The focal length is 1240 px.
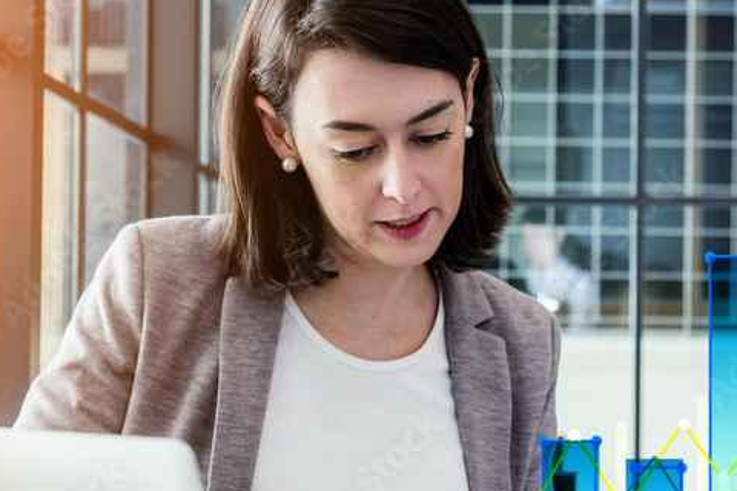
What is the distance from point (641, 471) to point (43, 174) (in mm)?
1351

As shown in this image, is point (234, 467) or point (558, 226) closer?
point (234, 467)

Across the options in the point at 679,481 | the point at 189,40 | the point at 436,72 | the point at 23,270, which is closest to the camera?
the point at 679,481

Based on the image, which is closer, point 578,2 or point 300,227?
point 300,227

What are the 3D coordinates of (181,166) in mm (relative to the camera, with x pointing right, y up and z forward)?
(-473, 200, 3196)

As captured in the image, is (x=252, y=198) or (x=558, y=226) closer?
(x=252, y=198)

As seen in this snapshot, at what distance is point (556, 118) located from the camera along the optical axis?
4.07m

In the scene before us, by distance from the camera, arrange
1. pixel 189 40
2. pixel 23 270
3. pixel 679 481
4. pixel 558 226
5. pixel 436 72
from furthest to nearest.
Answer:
pixel 558 226, pixel 189 40, pixel 23 270, pixel 436 72, pixel 679 481

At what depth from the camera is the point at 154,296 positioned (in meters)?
1.55

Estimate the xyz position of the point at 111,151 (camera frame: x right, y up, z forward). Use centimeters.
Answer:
(-55, 20, 271)

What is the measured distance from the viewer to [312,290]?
1670mm

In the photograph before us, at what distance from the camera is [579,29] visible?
4.09 m

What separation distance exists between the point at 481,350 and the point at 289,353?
0.86 feet

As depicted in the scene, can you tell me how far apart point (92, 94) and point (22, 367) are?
72 cm

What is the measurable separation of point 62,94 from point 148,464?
5.33ft

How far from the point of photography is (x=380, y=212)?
149 cm

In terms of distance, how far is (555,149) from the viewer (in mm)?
3997

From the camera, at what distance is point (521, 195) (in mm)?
3969

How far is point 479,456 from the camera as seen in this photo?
159cm

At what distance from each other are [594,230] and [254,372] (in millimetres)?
2567

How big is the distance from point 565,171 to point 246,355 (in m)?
2.56

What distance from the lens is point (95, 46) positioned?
2.56 m

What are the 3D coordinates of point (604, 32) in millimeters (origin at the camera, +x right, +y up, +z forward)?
(773, 696, 4069)
